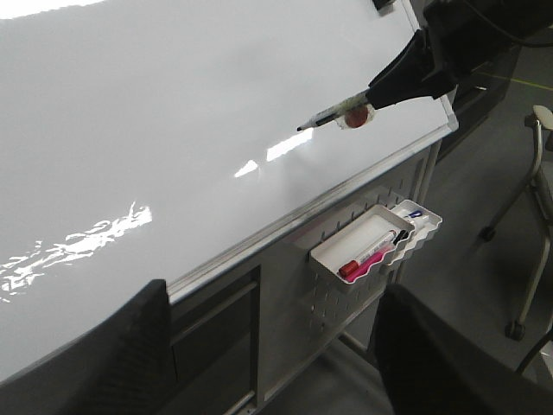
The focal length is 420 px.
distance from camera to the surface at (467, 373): 7 cm.
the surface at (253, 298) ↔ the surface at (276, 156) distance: 22 cm.
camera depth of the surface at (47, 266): 36 cm.
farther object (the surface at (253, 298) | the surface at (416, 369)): The surface at (253, 298).
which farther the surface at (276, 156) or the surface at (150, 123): The surface at (276, 156).
